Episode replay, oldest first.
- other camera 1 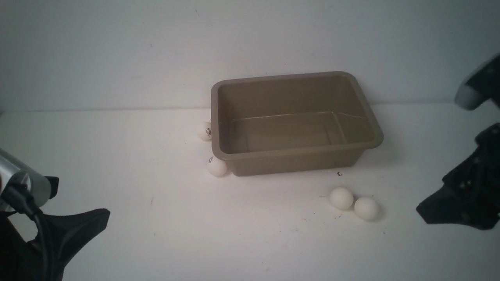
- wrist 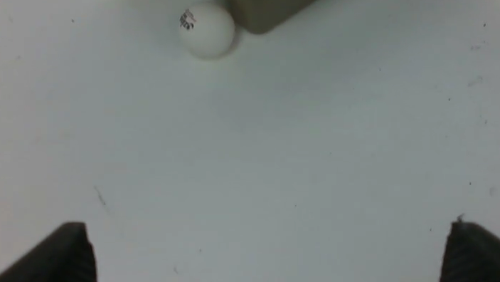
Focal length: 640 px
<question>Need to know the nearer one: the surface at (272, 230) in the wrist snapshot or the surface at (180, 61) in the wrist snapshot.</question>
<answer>surface at (272, 230) in the wrist snapshot</answer>
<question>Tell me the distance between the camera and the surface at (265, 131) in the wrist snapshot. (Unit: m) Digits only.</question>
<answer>0.436</answer>
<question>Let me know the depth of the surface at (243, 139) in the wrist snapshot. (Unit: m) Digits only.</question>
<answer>0.433</answer>
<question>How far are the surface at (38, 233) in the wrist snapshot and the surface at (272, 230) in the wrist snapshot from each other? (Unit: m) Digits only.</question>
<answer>0.144</answer>
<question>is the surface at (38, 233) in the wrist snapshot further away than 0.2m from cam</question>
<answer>yes</answer>
